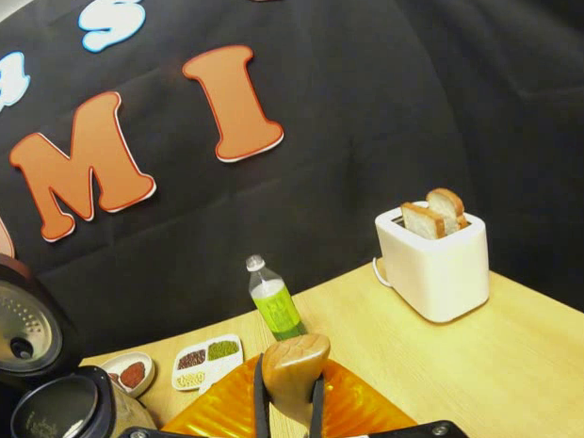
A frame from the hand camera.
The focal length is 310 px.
Prompt: Compare the depth of the wooden spoon at (297, 366) and the small dish at (131, 373); which is closer to the camera?
Response: The wooden spoon.

Prompt: Compare the depth of the green bottle at (273, 300) and point (449, 380); which is closer to the camera?
Response: Point (449, 380).

Prompt: Compare the depth of point (356, 271) and the white toaster at (432, 263); which is closer to the camera?
Response: The white toaster at (432, 263).

Prompt: Compare the depth of point (110, 31) and point (460, 264); which is closer to the camera?
Response: Point (460, 264).

Prompt: Compare the depth of point (156, 245) and point (56, 307); which is closer to the camera?
Response: Point (56, 307).

Prompt: Distance of point (203, 33) from the lens?
Response: 59.2 cm.

